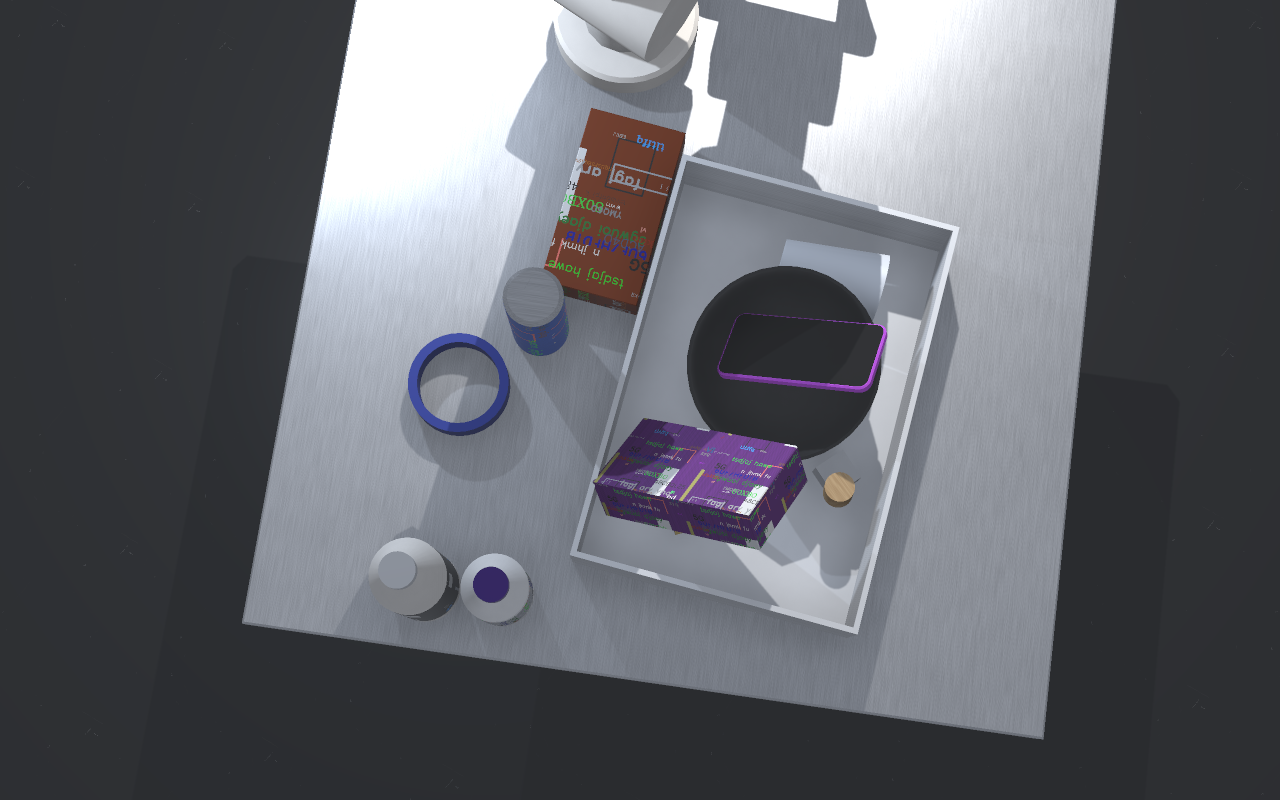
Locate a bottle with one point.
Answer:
(414, 580)

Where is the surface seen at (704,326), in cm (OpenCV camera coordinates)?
(5.8, -6.6, 154.1)

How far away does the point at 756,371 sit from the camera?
4.991 feet

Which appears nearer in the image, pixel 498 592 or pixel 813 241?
pixel 498 592

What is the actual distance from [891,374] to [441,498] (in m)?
0.435

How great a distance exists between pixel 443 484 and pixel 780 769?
0.933m

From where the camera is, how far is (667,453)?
59.13 inches

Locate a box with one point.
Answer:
[614,210]

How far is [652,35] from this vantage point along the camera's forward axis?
1.507m

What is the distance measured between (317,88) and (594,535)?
1.168 meters

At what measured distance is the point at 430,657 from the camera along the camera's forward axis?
2343 mm

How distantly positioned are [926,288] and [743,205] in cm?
19.0

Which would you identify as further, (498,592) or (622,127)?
(622,127)

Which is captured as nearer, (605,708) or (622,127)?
(622,127)

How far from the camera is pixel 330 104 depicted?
2.482m

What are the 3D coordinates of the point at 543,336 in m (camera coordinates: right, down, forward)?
(-0.086, -0.056, 1.514)

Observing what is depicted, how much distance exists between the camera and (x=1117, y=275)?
2.444 m

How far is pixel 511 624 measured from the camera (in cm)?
154.8

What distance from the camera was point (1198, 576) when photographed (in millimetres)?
2369
